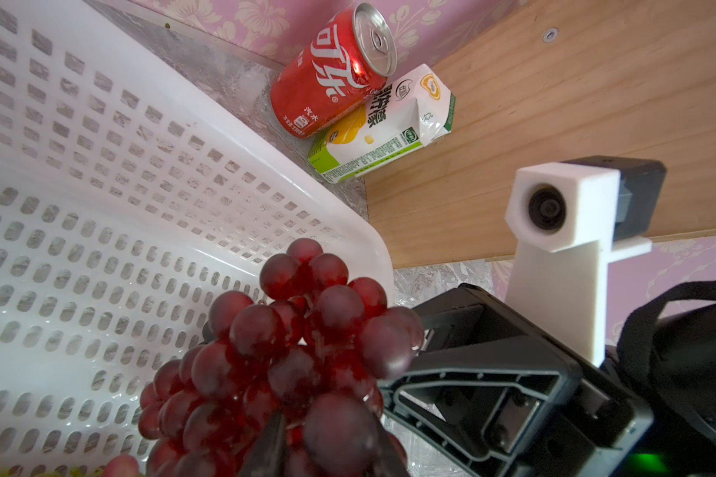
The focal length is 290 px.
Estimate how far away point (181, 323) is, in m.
0.214
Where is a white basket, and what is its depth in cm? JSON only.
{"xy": [102, 203], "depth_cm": 19.0}
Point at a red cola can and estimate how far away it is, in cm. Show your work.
Pixel: (340, 71)
Edge pixels: (308, 46), (362, 100)
Span in pixels = sqrt((362 - 308)^2 + (100 - 46)^2) = 76 px
Real span ≈ 6.0 cm
Depth = focal length * real span / span in pixels = 290 * 6.0 / 76 = 22.9 cm
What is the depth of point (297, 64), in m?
0.259
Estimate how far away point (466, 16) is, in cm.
31.6
